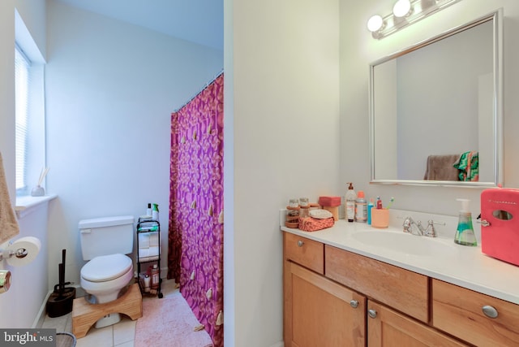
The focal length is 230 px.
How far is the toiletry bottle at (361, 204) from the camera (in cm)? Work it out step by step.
Opposite edges: (361, 190), (361, 222)
Actual span ≈ 21.4 cm
Span in the image = 222 − 190 = 32 px
Distance from the camera = focal length × actual span / span in the image = 230 × 21.4 / 32 = 153.8 cm
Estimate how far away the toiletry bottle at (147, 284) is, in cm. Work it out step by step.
Opposite edges: (147, 273), (147, 292)
Actual span ≈ 18.2 cm
Span in the image = 292 − 273 = 19 px
Distance from the camera = focal length × actual span / span in the image = 230 × 18.2 / 19 = 220.3 cm
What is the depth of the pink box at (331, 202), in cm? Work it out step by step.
Opposite edges: (317, 201), (341, 201)
Actual span ≈ 15.6 cm
Span in the image = 341 − 317 = 24 px
Distance from the camera = focal length × actual span / span in the image = 230 × 15.6 / 24 = 149.5 cm
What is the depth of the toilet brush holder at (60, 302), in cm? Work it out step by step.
Opposite edges: (60, 289), (60, 316)
Actual span ≈ 22.8 cm
Span in the image = 316 − 289 = 27 px
Distance from the camera = focal length × actual span / span in the image = 230 × 22.8 / 27 = 194.2 cm
